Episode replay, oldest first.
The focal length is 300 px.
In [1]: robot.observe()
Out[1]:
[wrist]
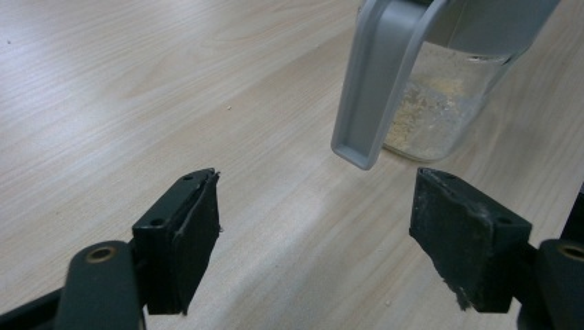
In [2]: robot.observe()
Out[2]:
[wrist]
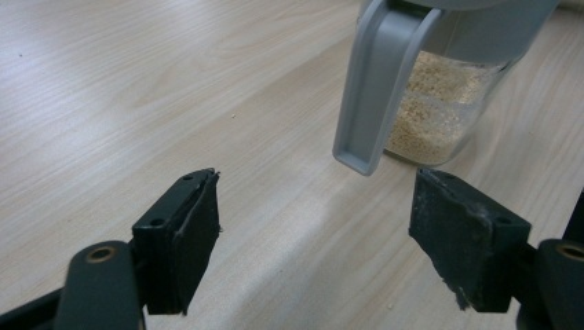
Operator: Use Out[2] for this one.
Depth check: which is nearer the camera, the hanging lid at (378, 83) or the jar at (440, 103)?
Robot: The hanging lid, by the look of it.
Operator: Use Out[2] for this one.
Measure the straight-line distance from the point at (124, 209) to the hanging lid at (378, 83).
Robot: Looks like 139 millimetres.
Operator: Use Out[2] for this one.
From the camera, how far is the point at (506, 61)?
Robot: 117 millimetres from the camera.
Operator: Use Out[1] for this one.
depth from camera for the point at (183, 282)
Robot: Depth: 69 millimetres.
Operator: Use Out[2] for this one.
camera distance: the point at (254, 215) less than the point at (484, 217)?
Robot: no
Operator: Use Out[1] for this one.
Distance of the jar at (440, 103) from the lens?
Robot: That's 135 millimetres.
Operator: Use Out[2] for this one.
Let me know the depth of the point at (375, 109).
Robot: Looks like 120 millimetres.
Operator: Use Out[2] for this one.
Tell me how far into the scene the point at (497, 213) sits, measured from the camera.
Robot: About 68 millimetres.
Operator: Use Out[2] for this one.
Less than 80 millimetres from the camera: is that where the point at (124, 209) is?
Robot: no
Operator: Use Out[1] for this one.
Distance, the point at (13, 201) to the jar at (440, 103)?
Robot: ~214 millimetres
